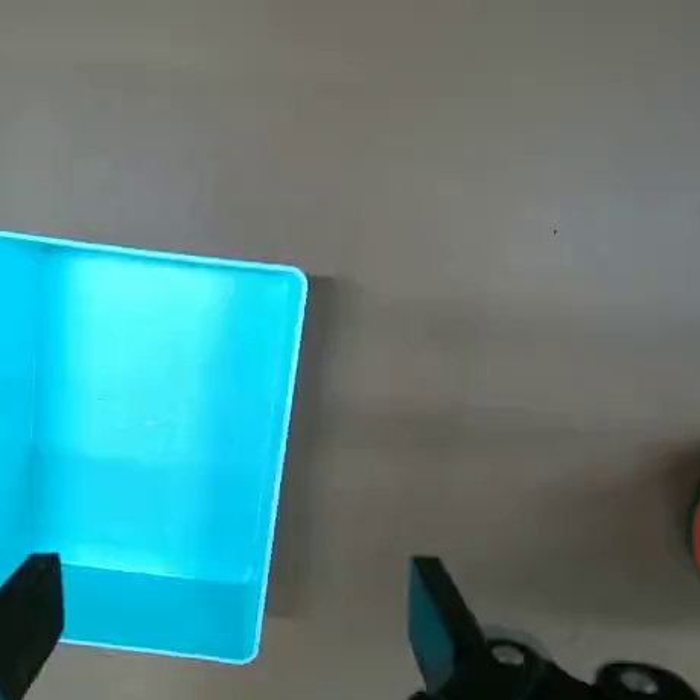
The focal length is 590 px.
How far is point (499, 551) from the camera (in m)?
0.563
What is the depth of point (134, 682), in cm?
59.8
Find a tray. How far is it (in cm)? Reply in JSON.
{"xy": [133, 411], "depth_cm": 53.9}
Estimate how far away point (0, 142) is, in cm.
49.4
